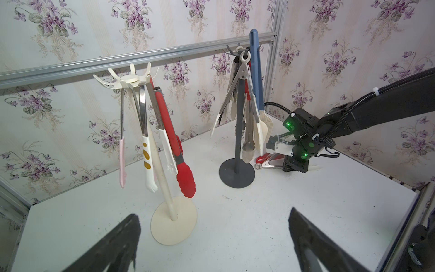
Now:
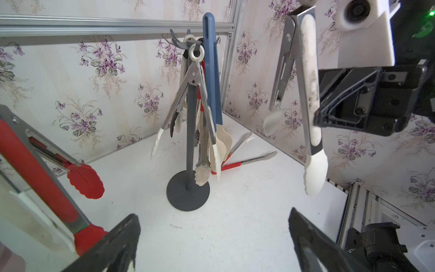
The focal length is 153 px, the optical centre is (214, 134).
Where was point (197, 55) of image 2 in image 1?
[245, 58]
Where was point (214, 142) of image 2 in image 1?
[258, 121]
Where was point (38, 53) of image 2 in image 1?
[143, 74]
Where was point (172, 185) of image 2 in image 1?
[223, 169]
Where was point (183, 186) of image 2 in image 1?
[232, 170]
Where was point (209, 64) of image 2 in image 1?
[254, 63]
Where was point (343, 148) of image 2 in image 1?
[408, 142]
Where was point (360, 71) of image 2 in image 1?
moved
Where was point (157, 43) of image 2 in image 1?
[212, 58]
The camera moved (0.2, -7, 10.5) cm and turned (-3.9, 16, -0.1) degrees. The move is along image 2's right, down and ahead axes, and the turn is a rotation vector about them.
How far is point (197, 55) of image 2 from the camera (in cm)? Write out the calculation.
Match in image 1: (245, 58)
Lens distortion: small, but non-square pixels can throw off triangulation
Estimated depth ≈ 23.4 cm
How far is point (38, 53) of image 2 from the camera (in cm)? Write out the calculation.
Match in image 1: (143, 74)
Lens distortion: small, but non-square pixels can throw off triangulation
Estimated depth ≈ 36.1 cm
